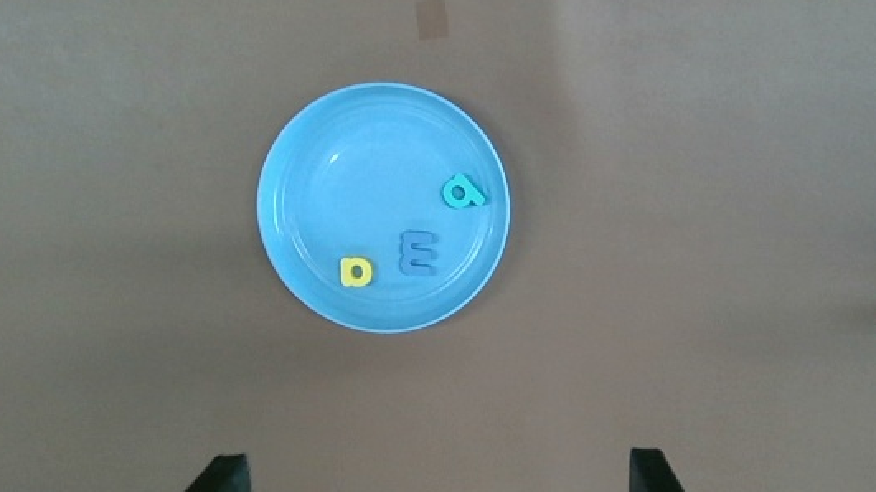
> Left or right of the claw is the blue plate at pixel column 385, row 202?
left
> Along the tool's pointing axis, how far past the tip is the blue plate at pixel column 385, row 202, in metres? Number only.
0.360
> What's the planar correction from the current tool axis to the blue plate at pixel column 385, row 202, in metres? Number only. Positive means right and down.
[-0.070, -0.047]
